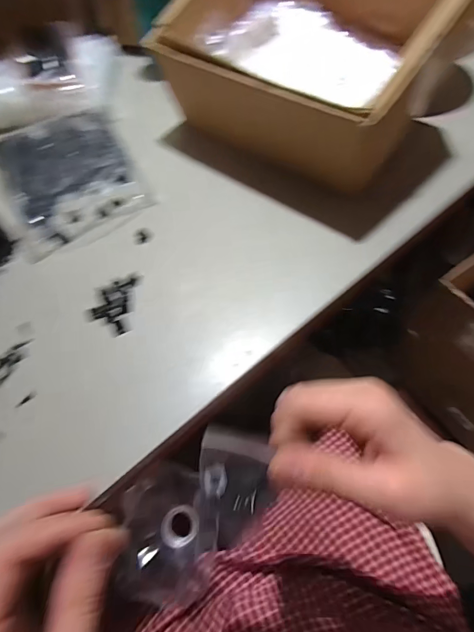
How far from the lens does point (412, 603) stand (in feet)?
1.197

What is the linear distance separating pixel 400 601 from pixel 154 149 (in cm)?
61.1

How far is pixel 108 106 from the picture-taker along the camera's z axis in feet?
1.798

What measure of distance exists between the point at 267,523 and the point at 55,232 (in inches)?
18.00

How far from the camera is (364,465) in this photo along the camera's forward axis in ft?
0.676

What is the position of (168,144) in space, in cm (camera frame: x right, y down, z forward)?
(-10.1, -25.4, 50.4)

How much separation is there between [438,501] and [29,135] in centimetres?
60.1

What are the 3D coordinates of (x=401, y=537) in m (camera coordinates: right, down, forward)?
(0.187, 0.249, 0.414)

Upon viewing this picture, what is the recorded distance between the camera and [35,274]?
39.2 centimetres

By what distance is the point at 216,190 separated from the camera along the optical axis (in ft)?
1.464

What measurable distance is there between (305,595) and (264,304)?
32.7 centimetres

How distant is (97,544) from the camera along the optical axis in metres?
0.200

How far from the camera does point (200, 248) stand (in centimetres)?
45.0

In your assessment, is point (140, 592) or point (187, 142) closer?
point (140, 592)

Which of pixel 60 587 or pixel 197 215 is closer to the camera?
pixel 60 587

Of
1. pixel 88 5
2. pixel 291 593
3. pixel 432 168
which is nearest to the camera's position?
pixel 291 593

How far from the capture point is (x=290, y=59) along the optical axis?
43.4cm

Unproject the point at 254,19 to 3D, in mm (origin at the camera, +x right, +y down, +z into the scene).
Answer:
(24, -405, 455)

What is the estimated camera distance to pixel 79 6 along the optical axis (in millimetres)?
600

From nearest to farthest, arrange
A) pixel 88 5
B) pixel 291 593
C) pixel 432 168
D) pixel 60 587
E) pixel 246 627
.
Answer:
pixel 60 587 → pixel 246 627 → pixel 291 593 → pixel 432 168 → pixel 88 5

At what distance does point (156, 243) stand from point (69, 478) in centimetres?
26.7

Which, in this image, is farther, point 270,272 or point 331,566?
point 270,272
